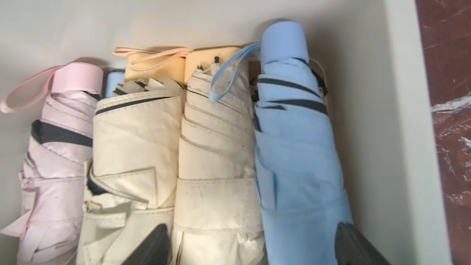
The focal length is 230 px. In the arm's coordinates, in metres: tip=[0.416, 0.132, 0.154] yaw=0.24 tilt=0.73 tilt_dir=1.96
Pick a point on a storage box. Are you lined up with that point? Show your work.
Storage box: pixel (393, 79)
Spot straight below the gripper: (262, 219)
Offset right in the image ≈ 0.056 m
Offset up in the image ≈ 0.057 m
Image right, in the arm's axes = (cos(yaw), sin(yaw)) = (cos(0.24), sin(0.24)) = (0.971, 0.238)
Image up, in the arm's axes = (-sin(yaw), cos(yaw)) = (-0.238, 0.971)
Move = offset right × image right + offset up × image up = 0.056 × (0.971, 0.238) + 0.057 × (-0.238, 0.971) = (0.041, 0.069) m
Goal = tip + move = (0.416, 0.132) + (0.041, 0.069) = (0.457, 0.201) m
Distance to move = √(0.041² + 0.069²) = 0.080 m
Lined up (within 0.02 m)? 0.080 ≥ 0.02, so no
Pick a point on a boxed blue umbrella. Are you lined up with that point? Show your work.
Boxed blue umbrella: pixel (301, 158)
Spot straight below the gripper: (262, 219)
Offset right in the image ≈ 0.021 m
Offset up in the image ≈ 0.030 m
Image right, in the arm's axes = (cos(yaw), sin(yaw)) = (cos(0.24), sin(0.24)) = (0.971, 0.238)
Image up, in the arm's axes = (-sin(yaw), cos(yaw)) = (-0.238, 0.971)
Move = offset right × image right + offset up × image up = 0.021 × (0.971, 0.238) + 0.030 × (-0.238, 0.971) = (0.013, 0.034) m
Goal = tip + move = (0.416, 0.132) + (0.013, 0.034) = (0.429, 0.166) m
Distance to move = √(0.013² + 0.034²) = 0.036 m
Lined up (within 0.02 m)? 0.036 ≥ 0.02, so no
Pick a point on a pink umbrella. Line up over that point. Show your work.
Pink umbrella: pixel (51, 185)
Spot straight below the gripper: (262, 219)
Offset right in the image ≈ -0.162 m
Offset up in the image ≈ 0.012 m
Image right, in the arm's axes = (cos(yaw), sin(yaw)) = (cos(0.24), sin(0.24)) = (0.971, 0.238)
Image up, in the arm's axes = (-sin(yaw), cos(yaw)) = (-0.238, 0.971)
Move = offset right × image right + offset up × image up = -0.162 × (0.971, 0.238) + 0.012 × (-0.238, 0.971) = (-0.160, -0.027) m
Goal = tip + move = (0.416, 0.132) + (-0.160, -0.027) = (0.256, 0.105) m
Distance to move = √((-0.160)² + (-0.027)²) = 0.162 m
Lined up to begin with (within 0.02 m)? 0.162 ≥ 0.02, so no
